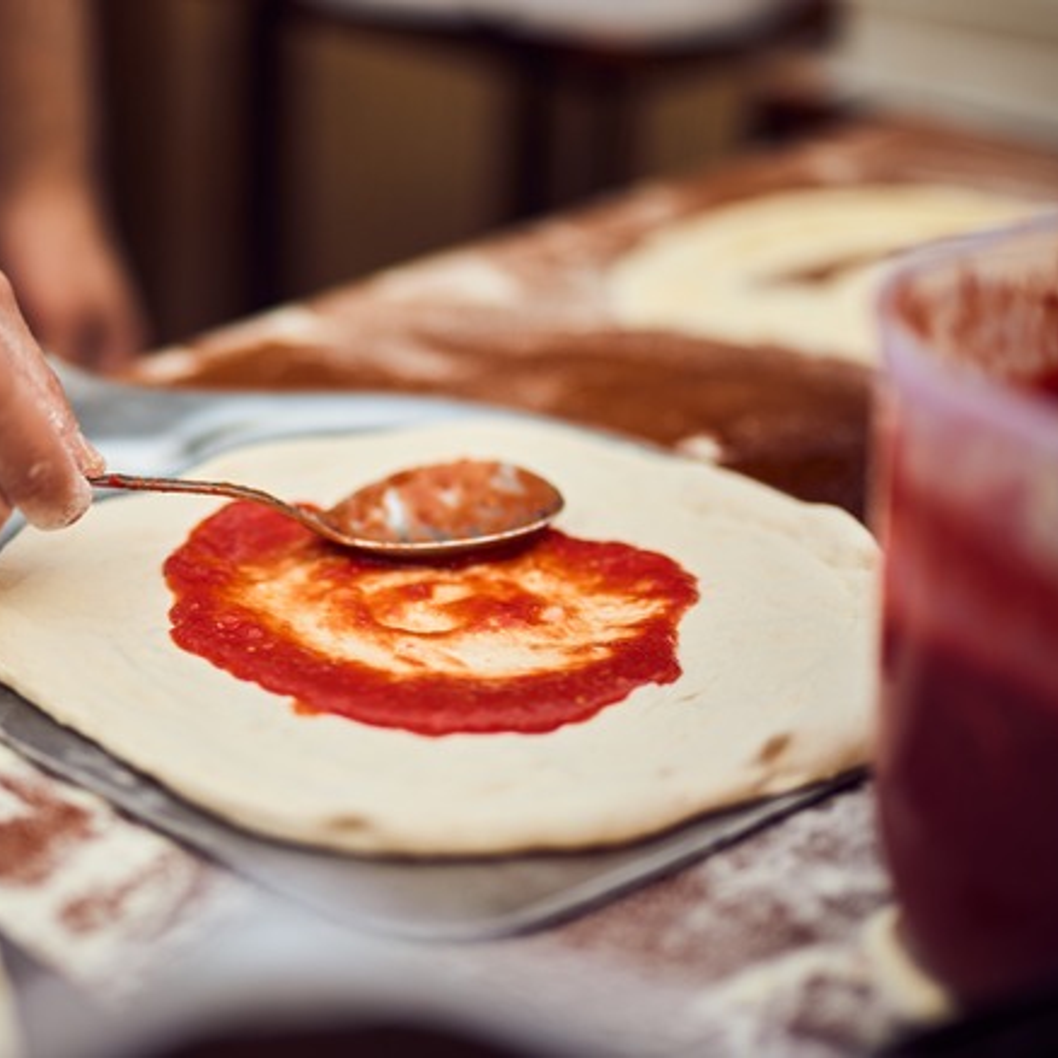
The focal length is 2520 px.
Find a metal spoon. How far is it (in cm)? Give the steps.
Position in the image: (404, 508)
Endpoints: (90, 479), (559, 508)
Apparent size = √((559 − 90)² + (508 − 479)²) = 470 px
Physical size ≈ 16.5 cm
Depth = focal length × physical size ÷ apparent size = 2520 × 16.5 ÷ 470 = 88.5 cm
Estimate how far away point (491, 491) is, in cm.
89.3
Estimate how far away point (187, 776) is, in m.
0.74
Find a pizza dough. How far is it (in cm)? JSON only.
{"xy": [460, 783], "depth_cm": 74.1}
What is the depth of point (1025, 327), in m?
0.72
